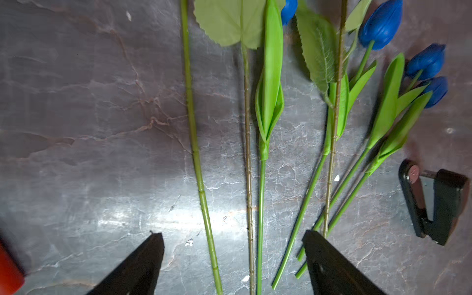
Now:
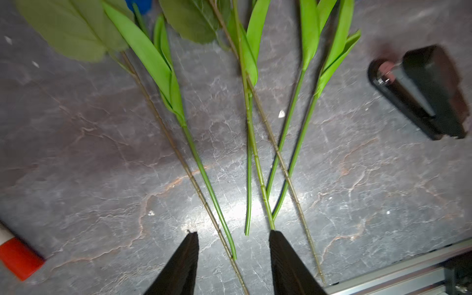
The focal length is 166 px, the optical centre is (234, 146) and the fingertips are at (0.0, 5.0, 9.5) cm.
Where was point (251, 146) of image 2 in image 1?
[308, 199]
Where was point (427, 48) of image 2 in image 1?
[460, 175]
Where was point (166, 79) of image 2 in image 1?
[273, 107]
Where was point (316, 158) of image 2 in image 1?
[346, 227]
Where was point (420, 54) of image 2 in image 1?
[455, 178]
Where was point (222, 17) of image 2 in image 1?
[342, 74]
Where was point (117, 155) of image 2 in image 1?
[179, 165]
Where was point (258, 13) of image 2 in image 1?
[360, 84]
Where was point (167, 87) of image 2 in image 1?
[270, 115]
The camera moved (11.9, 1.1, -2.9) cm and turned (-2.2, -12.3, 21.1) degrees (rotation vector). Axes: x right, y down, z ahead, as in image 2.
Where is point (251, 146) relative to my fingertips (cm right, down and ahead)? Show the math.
Match in image 1: (308, 199)
Lens distortion: small
Corrected for the turn = (308, 199) rotated by (2.2, 12.3, -21.1) degrees = (370, 158)
Shift in x = 370 - 251 = 119 px
Pixels from centre = 370 - 234 = 136 px
Depth = (focal length * move right - pixels from centre * move ahead) / shift = (166 * 11.9 - 136 * (-2.9)) / 119 = (1975.4 - (-394.4)) / 119 = 2369.8 / 119 = 19.9 cm
Right of the camera = (x - centre x) * depth / focal length = (251 - 234) * 19.9 / 166 = 2.0 cm
Down from the camera = (y - centre y) * depth / focal length = (146 - 146) * 19.9 / 166 = 0.0 cm
Offset = (right, down, depth) - fingertips = (2.0, 0.0, 19.9) - (0.0, 5.0, 9.5) = (2.0, -5.0, 10.4) cm
Is that point where the fingertips would close? no
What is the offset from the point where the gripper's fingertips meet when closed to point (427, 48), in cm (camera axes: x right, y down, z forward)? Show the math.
Match in image 1: (460, 175)
Lens distortion: small
Corrected for the turn = (460, 175) rotated by (2.2, 12.3, -21.1) degrees = (599, 50)
Shift in x = 599 - 427 = 172 px
Pixels from centre = 599 - 234 = 365 px
Depth = (focal length * move right - pixels from centre * move ahead) / shift = (166 * 11.9 - 365 * (-2.9)) / 172 = (1975.4 - (-1058.5)) / 172 = 3033.9 / 172 = 17.6 cm
Right of the camera ~ 20.6 cm
Down from the camera ~ -9.8 cm
Offset = (right, down, depth) - fingertips = (20.6, -9.8, 17.6) - (0.0, 5.0, 9.5) = (20.6, -14.8, 8.1) cm
Is that point where the fingertips would close? no
